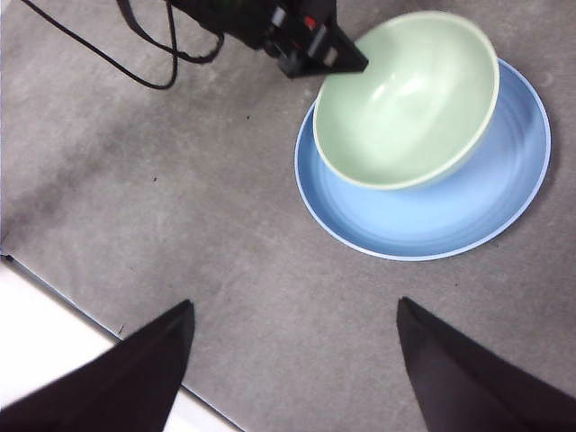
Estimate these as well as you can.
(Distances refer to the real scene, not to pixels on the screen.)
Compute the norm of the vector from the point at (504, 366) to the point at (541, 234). 26.4 cm
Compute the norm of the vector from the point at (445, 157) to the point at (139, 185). 31.9 cm
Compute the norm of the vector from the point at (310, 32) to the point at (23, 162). 43.3 cm
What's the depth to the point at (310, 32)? 29.9 cm
